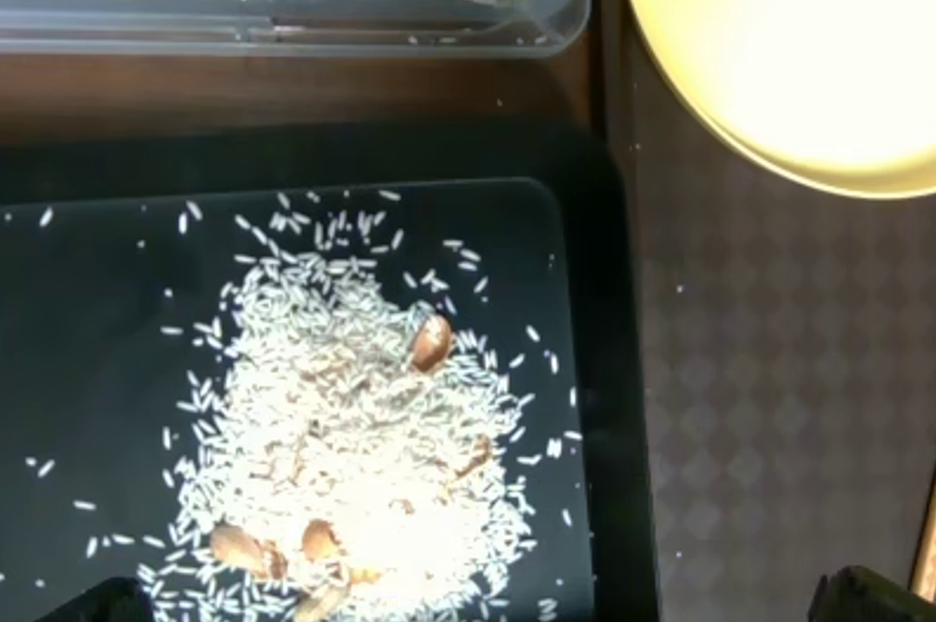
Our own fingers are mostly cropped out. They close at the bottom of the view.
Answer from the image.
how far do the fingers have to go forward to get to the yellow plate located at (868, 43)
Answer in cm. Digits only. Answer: 23.8
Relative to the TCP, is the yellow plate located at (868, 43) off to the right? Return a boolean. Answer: true
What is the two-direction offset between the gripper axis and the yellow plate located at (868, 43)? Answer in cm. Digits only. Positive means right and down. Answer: 14.8, -4.7
